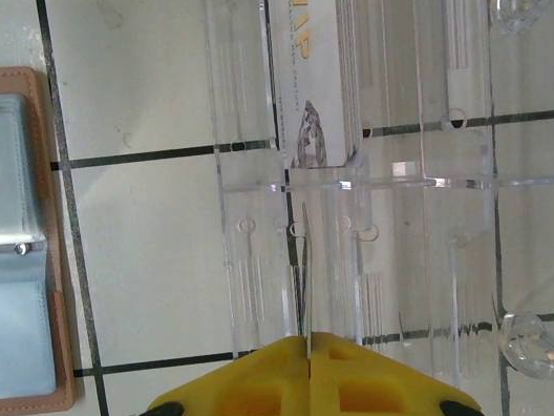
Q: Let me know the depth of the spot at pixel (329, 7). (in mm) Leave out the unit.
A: 117
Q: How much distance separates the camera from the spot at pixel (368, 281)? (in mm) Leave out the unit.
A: 197
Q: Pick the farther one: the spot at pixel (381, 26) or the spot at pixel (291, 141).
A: spot at pixel (381, 26)
